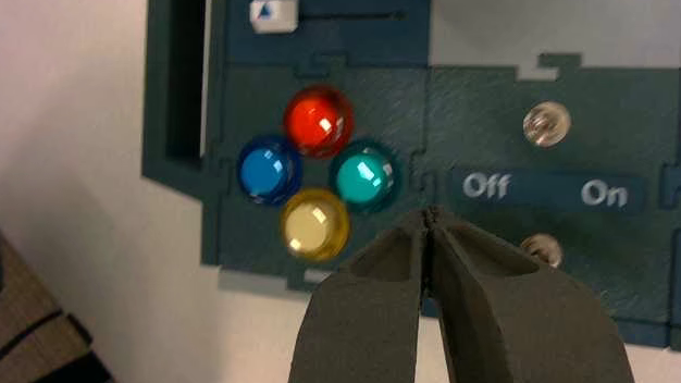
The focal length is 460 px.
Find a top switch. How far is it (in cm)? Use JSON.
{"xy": [547, 123], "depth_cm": 18.9}
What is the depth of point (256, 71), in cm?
22.1
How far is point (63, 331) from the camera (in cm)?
35.8
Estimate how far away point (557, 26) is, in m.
0.189
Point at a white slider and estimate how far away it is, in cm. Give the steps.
Position in the image: (272, 13)
Opposite edges: (249, 15), (298, 15)
Span in pixels = 298 - 249 = 49 px
True span ≈ 2.1 cm
Distance = focal length × true span / span in pixels = 460 × 2.1 / 49 = 19.7 cm
